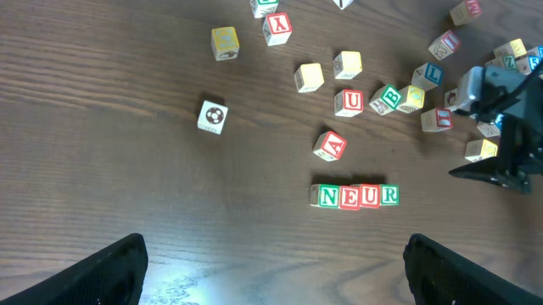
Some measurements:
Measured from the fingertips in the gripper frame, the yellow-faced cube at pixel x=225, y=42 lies 6.2 cm to the left, 4.4 cm up and 30.9 cm forward.
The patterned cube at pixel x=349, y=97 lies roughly 33.1 cm from the fingertips.
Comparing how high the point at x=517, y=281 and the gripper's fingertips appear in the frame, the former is lower.
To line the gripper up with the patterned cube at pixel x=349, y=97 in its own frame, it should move 10.7 cm to the right and 2.9 cm down.
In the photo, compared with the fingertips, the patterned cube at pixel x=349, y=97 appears higher.
